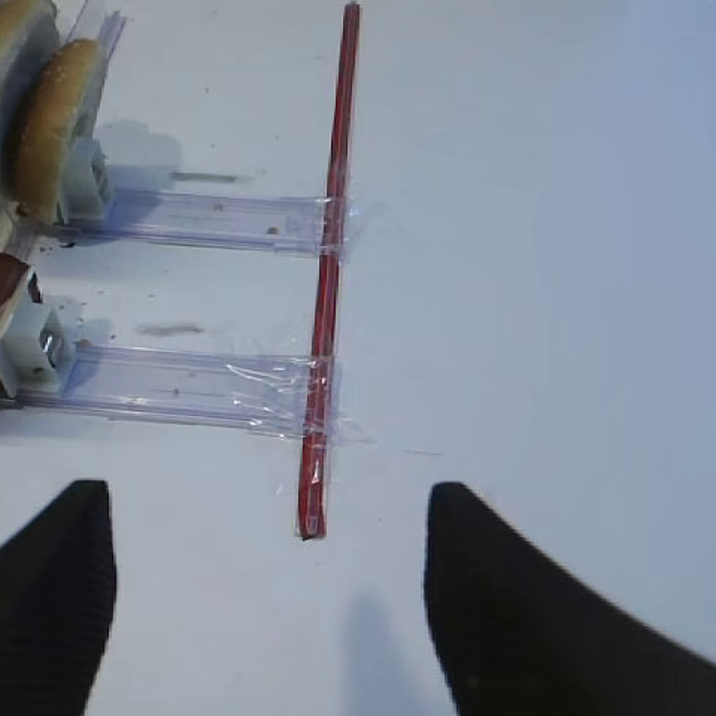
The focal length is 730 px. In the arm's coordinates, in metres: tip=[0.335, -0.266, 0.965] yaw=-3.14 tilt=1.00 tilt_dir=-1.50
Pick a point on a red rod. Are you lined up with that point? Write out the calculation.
Red rod: pixel (312, 513)
Going straight down, the gripper lands at: (311, 712)
Error right in the image ≈ 0.002 m
Error up in the image ≈ 0.073 m
Image right, in the arm's axes = (cos(yaw), sin(yaw)) = (cos(-3.14), sin(-3.14)) = (-1.000, -0.002)
Image up, in the arm's axes = (-sin(yaw), cos(yaw)) = (0.002, -1.000)
Move = error right × image right + error up × image up = 0.002 × (-1.000, -0.002) + 0.073 × (0.002, -1.000) = (-0.002, -0.073) m
New position = tip + move = (0.335, -0.266) + (-0.002, -0.073) = (0.333, -0.339) m
Length of the move = √((-0.002)² + (-0.073)²) = 0.073 m
Lined up (within 0.02 m)? 0.073 ≥ 0.02, so no
